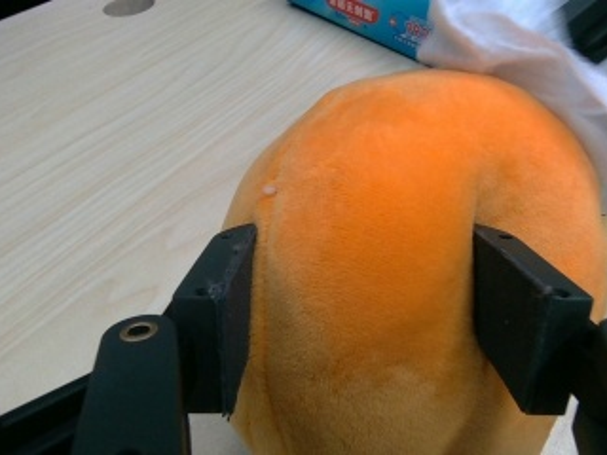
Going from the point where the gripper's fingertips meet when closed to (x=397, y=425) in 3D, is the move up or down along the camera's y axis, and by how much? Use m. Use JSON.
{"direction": "down", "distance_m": 0.033}

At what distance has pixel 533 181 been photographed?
8.8cm

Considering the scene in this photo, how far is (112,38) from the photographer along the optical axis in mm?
365

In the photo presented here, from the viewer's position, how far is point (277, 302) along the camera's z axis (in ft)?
0.280

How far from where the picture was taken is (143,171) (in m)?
0.250

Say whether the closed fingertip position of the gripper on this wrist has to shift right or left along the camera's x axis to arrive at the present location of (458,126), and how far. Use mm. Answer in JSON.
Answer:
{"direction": "right", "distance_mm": 18}

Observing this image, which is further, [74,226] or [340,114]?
[74,226]

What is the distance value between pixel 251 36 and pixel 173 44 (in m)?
0.066

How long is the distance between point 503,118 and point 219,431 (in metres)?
0.141

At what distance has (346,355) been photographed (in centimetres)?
8.1

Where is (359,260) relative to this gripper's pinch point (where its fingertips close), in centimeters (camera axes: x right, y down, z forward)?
(-0.5, 0.0, -2.9)

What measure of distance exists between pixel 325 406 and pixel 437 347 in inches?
1.01

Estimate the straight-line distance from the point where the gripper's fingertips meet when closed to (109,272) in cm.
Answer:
14.5

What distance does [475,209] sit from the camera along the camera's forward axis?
0.294 ft

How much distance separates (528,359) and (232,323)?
0.051 metres

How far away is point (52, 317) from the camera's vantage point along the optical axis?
7.48 inches

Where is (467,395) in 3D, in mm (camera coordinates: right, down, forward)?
(34, 35, 83)

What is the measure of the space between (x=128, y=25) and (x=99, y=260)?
27.2 centimetres

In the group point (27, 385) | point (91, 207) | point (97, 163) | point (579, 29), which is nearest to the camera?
point (579, 29)

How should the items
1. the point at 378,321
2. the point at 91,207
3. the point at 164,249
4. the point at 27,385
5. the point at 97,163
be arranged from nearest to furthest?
the point at 378,321 < the point at 27,385 < the point at 164,249 < the point at 91,207 < the point at 97,163

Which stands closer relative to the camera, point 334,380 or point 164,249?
point 334,380

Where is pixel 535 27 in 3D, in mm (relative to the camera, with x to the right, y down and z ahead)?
(68, -58, 115)

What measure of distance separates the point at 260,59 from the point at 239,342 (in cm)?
29.1

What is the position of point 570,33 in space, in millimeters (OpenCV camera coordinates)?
(81, -59, 120)

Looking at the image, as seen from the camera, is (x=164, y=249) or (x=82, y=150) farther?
(x=82, y=150)

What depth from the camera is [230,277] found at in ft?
0.238

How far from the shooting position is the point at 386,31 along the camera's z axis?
1.010 feet
